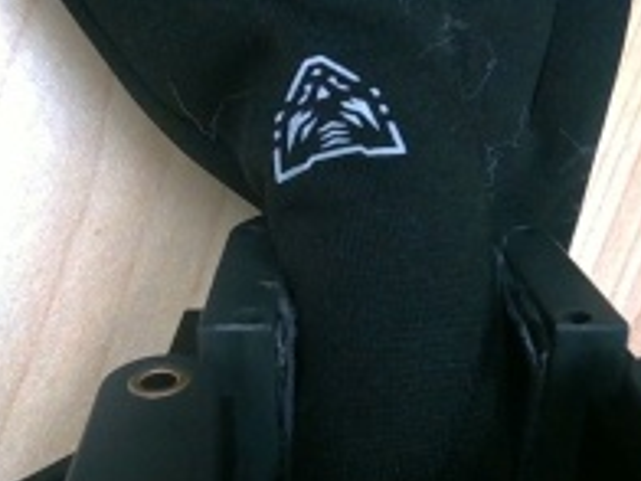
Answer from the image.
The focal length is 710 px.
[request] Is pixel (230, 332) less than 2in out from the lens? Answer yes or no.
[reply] no
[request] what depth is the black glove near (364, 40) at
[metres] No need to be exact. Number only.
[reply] 0.09
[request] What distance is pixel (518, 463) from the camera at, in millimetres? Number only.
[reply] 83
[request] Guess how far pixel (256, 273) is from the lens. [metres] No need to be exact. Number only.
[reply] 0.09
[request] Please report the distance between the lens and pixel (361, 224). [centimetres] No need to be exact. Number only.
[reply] 9
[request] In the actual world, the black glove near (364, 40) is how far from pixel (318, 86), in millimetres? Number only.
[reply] 9
